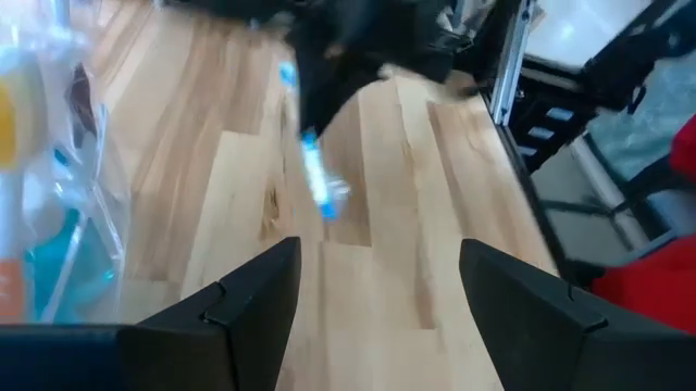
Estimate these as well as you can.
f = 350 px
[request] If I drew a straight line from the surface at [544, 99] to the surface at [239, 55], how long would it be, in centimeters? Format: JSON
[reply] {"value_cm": 44.9}
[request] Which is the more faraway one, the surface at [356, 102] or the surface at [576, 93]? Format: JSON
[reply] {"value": "surface at [576, 93]"}
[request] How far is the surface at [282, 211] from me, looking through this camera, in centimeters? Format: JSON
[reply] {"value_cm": 27.8}
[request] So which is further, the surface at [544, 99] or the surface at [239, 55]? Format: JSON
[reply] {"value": "surface at [544, 99]"}
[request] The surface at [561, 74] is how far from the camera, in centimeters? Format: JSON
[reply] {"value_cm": 55.5}
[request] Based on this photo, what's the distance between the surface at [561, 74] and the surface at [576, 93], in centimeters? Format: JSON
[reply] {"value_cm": 4.2}
